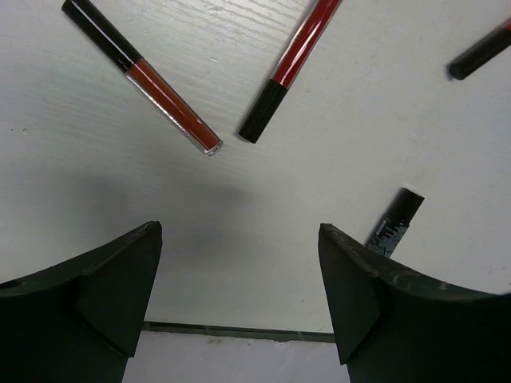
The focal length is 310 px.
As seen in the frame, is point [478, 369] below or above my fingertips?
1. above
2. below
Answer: 2
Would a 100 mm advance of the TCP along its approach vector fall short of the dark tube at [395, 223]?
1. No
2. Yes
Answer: 1
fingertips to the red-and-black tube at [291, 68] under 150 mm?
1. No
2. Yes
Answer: 2
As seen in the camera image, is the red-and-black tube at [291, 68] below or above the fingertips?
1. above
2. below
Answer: 1
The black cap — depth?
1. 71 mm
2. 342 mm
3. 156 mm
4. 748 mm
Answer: 3
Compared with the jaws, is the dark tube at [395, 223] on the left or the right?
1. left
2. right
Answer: 2
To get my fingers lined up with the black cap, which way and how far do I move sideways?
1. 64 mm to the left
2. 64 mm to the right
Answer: 1
